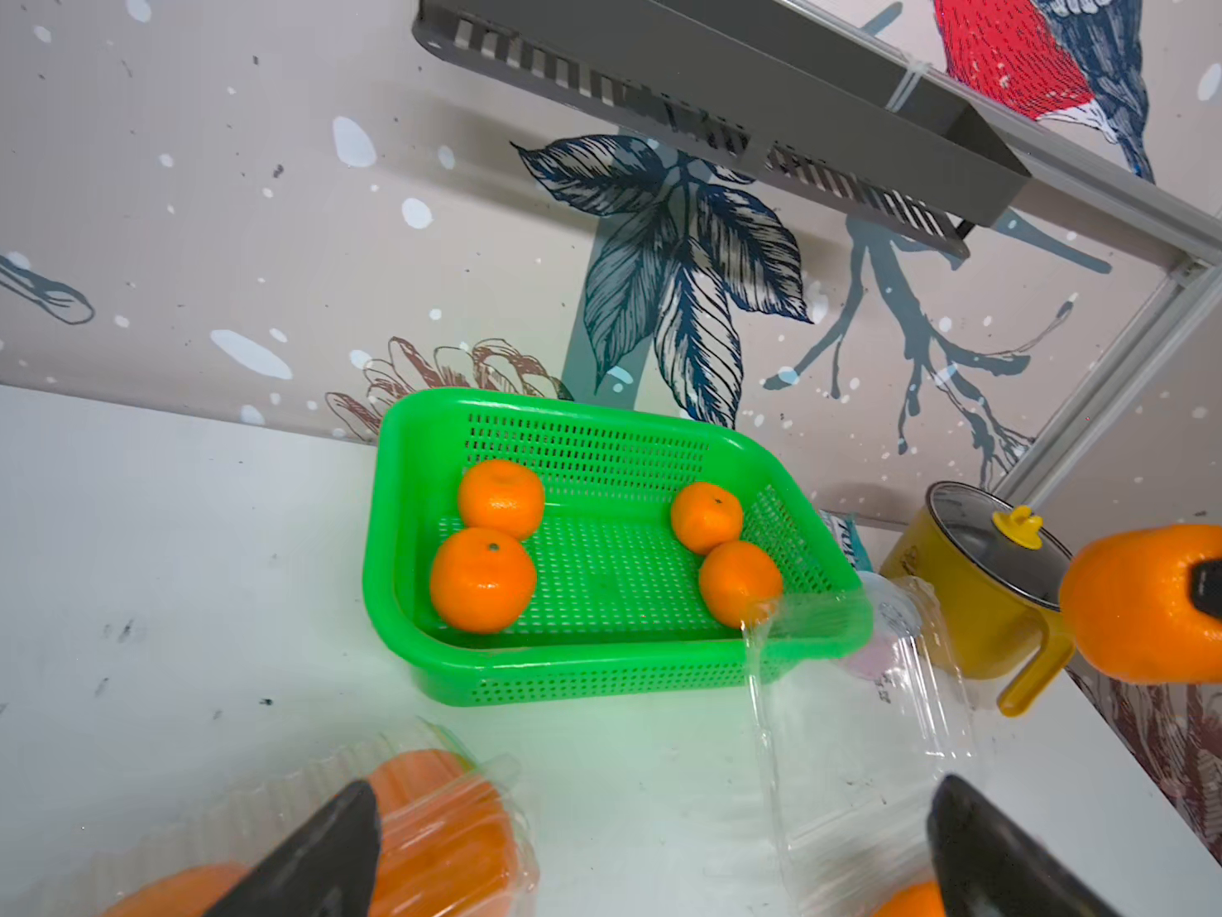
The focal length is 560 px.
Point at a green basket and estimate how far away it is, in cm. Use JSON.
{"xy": [595, 560], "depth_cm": 52.2}
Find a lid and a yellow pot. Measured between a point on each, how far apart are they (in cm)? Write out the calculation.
Lid: pixel (1025, 567), depth ≈ 52.0 cm
Yellow pot: pixel (975, 546), depth ≈ 52.4 cm
Difference across the image ≈ 4.7 cm
Depth difference = 52.4 - 52.0 = 0.4 cm
Straight-line distance = √(difference across the image² + depth difference²) = √(4.7² + 0.4²) = 4.7 cm
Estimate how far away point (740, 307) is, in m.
0.584
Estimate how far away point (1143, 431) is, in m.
0.666
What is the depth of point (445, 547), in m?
0.401
